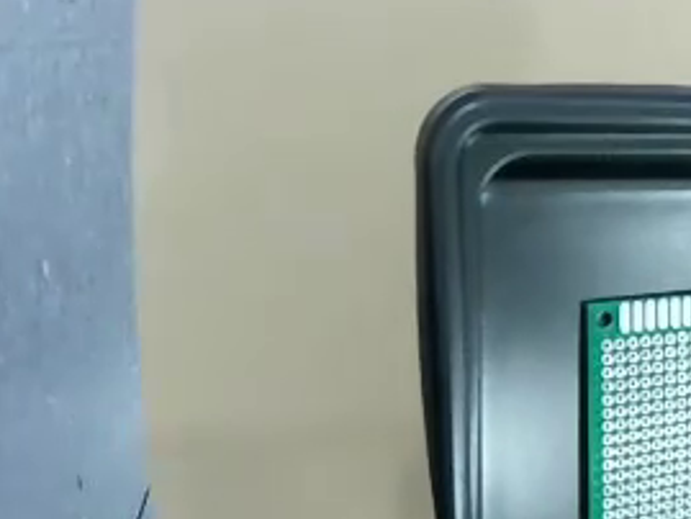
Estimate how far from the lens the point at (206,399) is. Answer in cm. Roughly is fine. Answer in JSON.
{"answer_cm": 24}
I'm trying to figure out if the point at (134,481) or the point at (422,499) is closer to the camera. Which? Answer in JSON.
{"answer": "point at (422,499)"}
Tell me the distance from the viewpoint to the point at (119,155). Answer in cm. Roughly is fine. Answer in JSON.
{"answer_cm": 108}
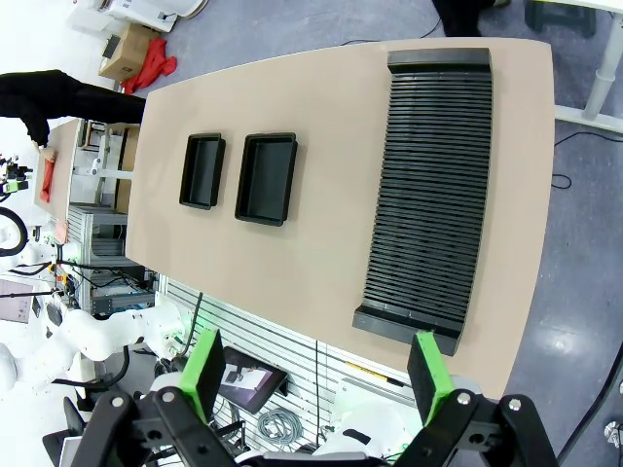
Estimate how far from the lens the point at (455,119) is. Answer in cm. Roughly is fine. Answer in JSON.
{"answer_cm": 50}
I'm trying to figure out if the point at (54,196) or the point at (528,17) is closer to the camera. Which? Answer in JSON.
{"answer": "point at (528,17)"}
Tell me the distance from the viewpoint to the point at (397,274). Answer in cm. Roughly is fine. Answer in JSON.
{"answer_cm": 56}
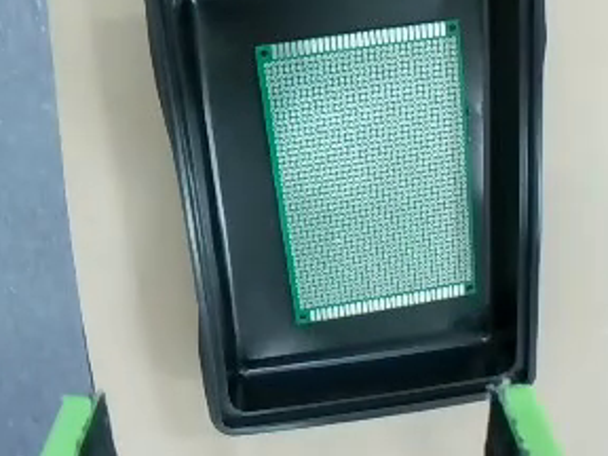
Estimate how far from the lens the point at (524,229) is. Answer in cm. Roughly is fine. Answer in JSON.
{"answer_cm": 28}
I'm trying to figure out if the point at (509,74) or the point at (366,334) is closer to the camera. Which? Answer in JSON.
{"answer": "point at (509,74)"}
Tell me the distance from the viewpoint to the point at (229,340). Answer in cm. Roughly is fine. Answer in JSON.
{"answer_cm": 31}
